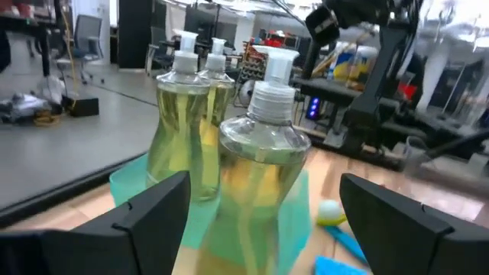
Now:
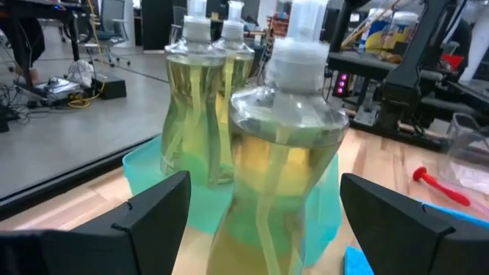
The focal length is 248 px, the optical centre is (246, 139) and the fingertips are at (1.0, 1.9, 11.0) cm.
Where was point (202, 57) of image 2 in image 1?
[189, 86]
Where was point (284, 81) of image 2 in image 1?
[261, 114]
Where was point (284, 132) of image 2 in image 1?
[262, 153]
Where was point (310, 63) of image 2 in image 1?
[282, 102]
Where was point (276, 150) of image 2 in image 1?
[255, 167]
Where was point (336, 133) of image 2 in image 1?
[302, 154]
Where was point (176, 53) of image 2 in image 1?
[166, 82]
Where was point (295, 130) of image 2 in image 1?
[270, 151]
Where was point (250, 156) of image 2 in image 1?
[234, 172]
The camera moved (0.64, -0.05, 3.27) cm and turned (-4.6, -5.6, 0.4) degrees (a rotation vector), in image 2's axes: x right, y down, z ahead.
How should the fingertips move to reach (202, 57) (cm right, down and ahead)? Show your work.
In image 1: (189, 86)
Lens distortion: small
With the camera's turn undone = (189, 86) rotated by (4.6, 5.6, -0.4) degrees = (213, 66)
Parallax in x = 213 − 202 = 11 px
Pixels from centre = 213 − 246 = -33 px
Depth = (focal length × move right − pixels from centre × move ahead) ÷ parallax = (248 × 0.64 − (-33) × 3.27) ÷ 11 = (158.72 − (-107.91)) ÷ 11 = 266.63 ÷ 11 = 24.2 cm
Right of the camera = (x − centre x) × depth ÷ focal length = (202 − 246) × 24.2 ÷ 248 = -4.3 cm
Down from the camera = (y − centre y) × depth ÷ focal length = (57 − 139) × 24.2 ÷ 248 = -8.0 cm
From the fingertips = (right, down, depth) − fingertips = (-4.3, -8.0, 24.2) − (1.0, 1.9, 11.0) = (-5.3, -9.9, 13.2) cm
Is that point where the fingertips would close? no
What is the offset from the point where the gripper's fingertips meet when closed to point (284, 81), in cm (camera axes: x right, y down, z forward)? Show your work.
In image 1: (261, 114)
Lens distortion: small
With the camera's turn undone = (261, 114) rotated by (4.6, 5.6, -0.4) degrees = (286, 93)
Parallax in y = 93 − 81 = 12 px
Pixels from centre = 93 − 139 = -46 px
Depth = (focal length × move down − pixels from centre × move ahead) ÷ parallax = (248 × (-0.05) − (-46) × 3.27) ÷ 12 = (-12.4 − (-150.42)) ÷ 12 = 138.02 ÷ 12 = 11.5 cm
Right of the camera = (x − centre x) × depth ÷ focal length = (284 − 246) × 11.5 ÷ 248 = 1.8 cm
Down from the camera = (y − centre y) × depth ÷ focal length = (81 − 139) × 11.5 ÷ 248 = -2.7 cm
From the fingertips = (right, down, depth) − fingertips = (1.8, -2.7, 11.5) − (1.0, 1.9, 11.0) = (0.8, -4.6, 0.5) cm
Is that point where the fingertips would close? no
